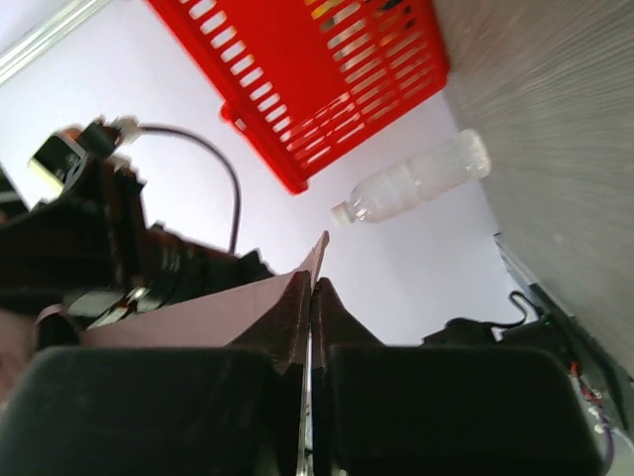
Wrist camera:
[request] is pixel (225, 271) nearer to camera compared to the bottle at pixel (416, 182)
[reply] yes
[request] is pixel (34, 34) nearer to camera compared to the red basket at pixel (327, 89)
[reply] no
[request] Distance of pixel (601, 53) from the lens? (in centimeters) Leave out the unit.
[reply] 15.5
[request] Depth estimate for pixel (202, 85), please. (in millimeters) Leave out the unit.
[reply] 730
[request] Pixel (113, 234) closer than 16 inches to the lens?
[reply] yes
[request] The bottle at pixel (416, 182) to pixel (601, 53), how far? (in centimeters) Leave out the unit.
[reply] 33.5
